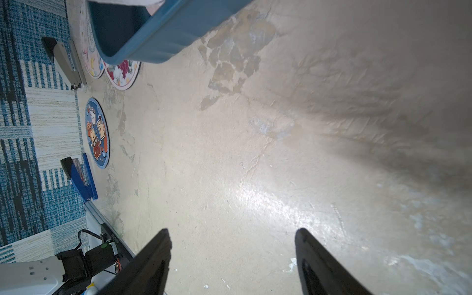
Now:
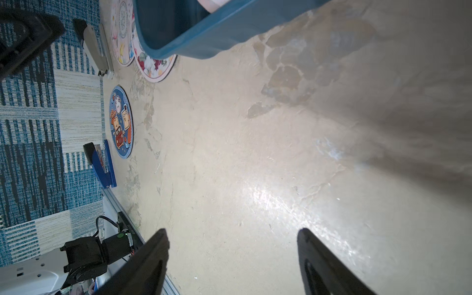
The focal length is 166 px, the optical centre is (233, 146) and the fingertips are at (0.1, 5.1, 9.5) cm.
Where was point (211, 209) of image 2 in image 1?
[182, 199]
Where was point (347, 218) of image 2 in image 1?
[278, 180]
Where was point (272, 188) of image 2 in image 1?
[225, 168]
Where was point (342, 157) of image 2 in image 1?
[269, 131]
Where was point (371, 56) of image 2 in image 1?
[276, 48]
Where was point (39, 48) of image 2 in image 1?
[7, 68]
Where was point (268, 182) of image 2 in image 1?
[221, 163]
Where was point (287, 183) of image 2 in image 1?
[235, 160]
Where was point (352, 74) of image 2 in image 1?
[266, 63]
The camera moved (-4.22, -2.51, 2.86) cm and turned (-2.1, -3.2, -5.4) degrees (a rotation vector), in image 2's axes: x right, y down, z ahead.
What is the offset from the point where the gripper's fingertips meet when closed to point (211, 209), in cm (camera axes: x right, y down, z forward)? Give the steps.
Match in image 1: (182, 199)
Lens distortion: small
Corrected for the turn = (182, 199) rotated by (2.1, 3.2, 5.4) degrees = (188, 187)
Shift in x = 188 - 211 = -23 px
Pixels from centre = 188 - 233 = -45 px
Depth = (focal length * move right - pixels from centre * move ahead) / shift = (166 * (-4.22) - (-45) * 2.86) / (-23) = (-700.52 - (-128.7)) / (-23) = -571.82 / (-23) = 24.9 cm
Right of the camera ~ -3.2 cm
Down from the camera ~ 8.8 cm
From the fingertips = (right, down, depth) - fingertips = (-3.2, 8.8, 24.9) - (0.1, 5.1, 9.5) = (-3.3, 3.7, 15.4) cm
Between the fingers? no
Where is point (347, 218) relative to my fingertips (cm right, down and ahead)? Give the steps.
Match in image 1: (278, 180)
Lens distortion: small
Corrected for the turn = (278, 180) rotated by (2.1, 3.2, 5.4) degrees = (285, 179)
Shift in x = 285 - 347 = -62 px
Pixels from centre = 285 - 233 = 52 px
Depth = (focal length * move right - pixels from centre * move ahead) / shift = (166 * (-4.22) - 52 * 2.86) / (-62) = (-700.52 - 148.72) / (-62) = -849.24 / (-62) = 13.7 cm
Right of the camera ~ 9.5 cm
Down from the camera ~ 5.6 cm
From the fingertips = (right, down, depth) - fingertips = (9.5, 5.6, 13.7) - (0.1, 5.1, 9.5) = (9.4, 0.5, 4.2) cm
Between the fingers? no
